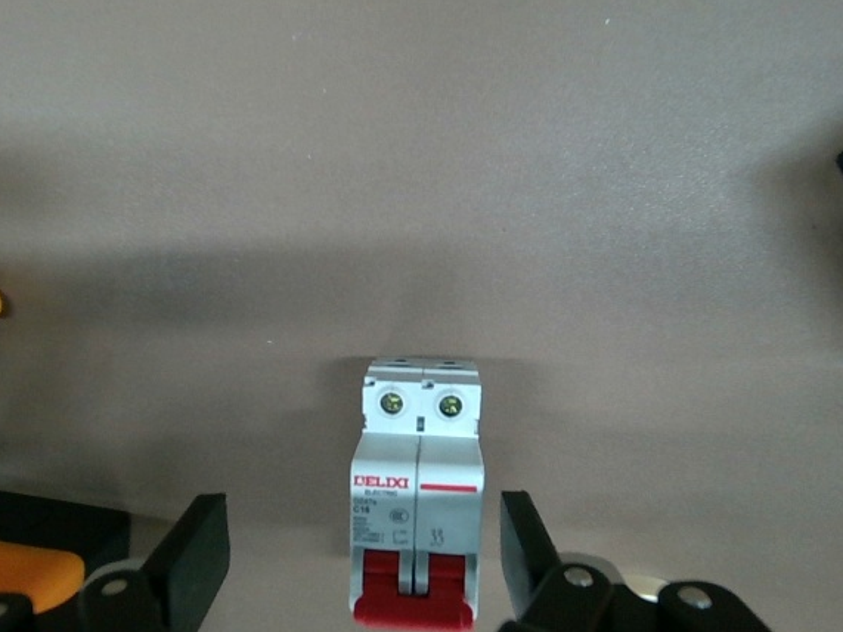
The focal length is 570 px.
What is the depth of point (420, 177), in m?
0.201
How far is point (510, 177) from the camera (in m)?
0.198
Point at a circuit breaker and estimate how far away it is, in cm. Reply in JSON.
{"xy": [418, 489], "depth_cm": 15.5}
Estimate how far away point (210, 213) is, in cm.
20.8
